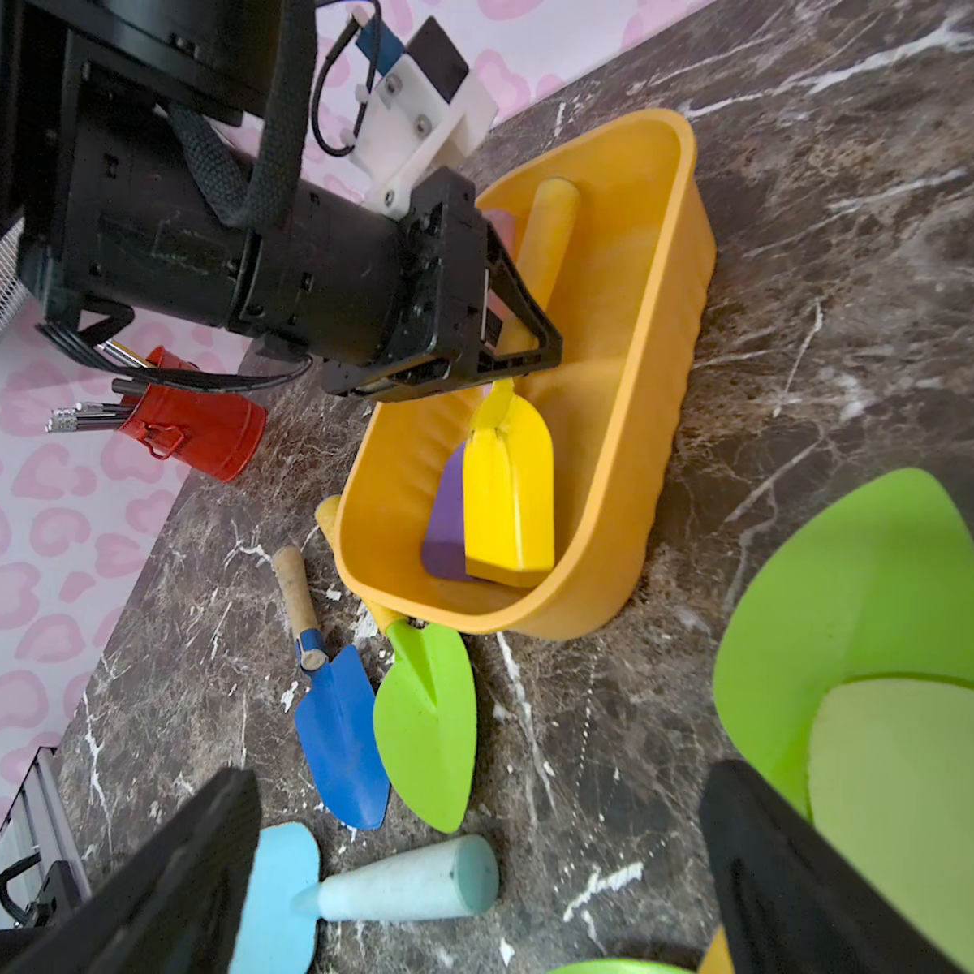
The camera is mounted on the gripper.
[request] Tell me how far into the scene the shallow yellow-orange plastic storage box at pixel column 619, row 167 sits, measured from the camera. Tell me briefly.
[reply] Approximately 11.2 inches.
[request] How should I move, left or right, to get my gripper in line with the shallow yellow-orange plastic storage box at pixel column 619, row 167? Tell me briefly.
[reply] Right.
[request] Please report the up or down distance, in the wrist camera image, between the gripper's pointing line and the shallow yellow-orange plastic storage box at pixel column 619, row 167. Tell me briefly.
[reply] A correction of 4.0 inches up.
